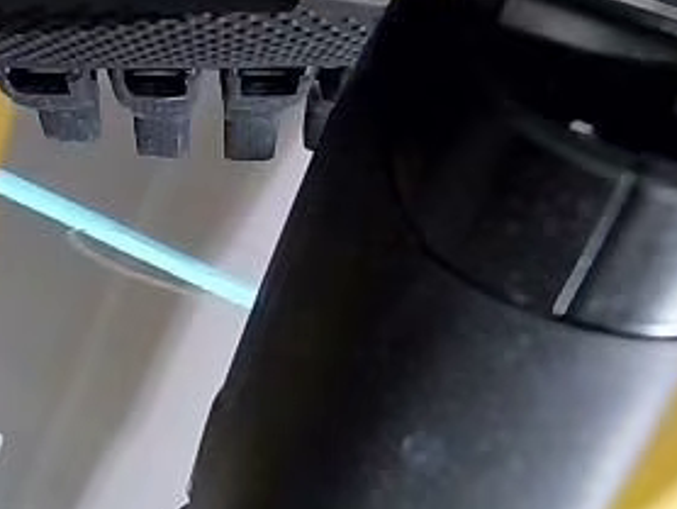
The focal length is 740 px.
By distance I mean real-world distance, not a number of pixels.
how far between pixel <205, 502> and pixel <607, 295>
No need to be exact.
around 0.05m
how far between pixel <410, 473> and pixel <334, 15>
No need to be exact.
around 0.05m
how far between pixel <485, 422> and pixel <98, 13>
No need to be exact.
around 0.06m
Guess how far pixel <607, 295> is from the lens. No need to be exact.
around 0.07m
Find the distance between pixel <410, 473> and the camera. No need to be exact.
around 0.07m
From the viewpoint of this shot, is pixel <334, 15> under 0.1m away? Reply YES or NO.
YES
